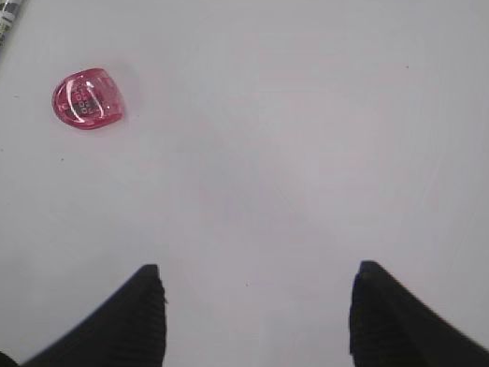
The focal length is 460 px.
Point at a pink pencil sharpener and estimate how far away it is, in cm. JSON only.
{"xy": [87, 99], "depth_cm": 30.5}
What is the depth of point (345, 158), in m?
0.35
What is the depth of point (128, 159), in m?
0.33
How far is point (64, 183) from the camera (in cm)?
31.9
